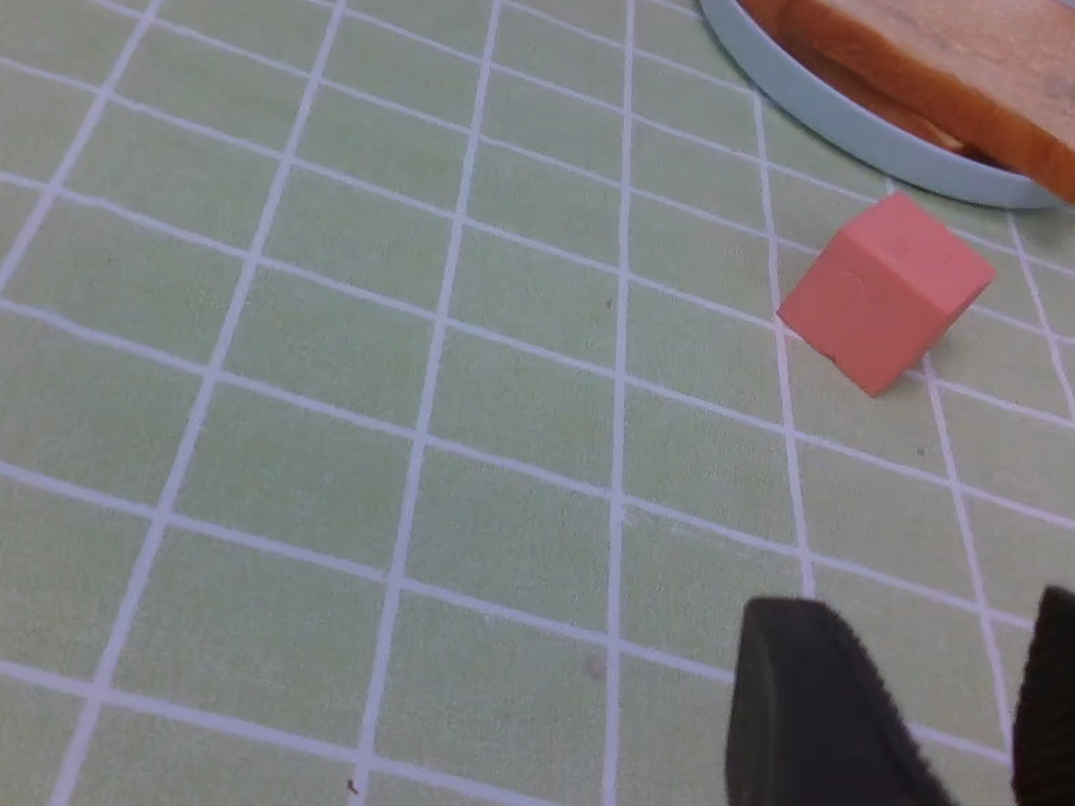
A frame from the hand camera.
1. i wonder if the salmon cube at (885, 291) is wider than 1.3 inches
Yes or no?
yes
2. If I'm looking through this camera, how far away is the salmon cube at (885, 291)? Give it in inches. Number only.
12.6
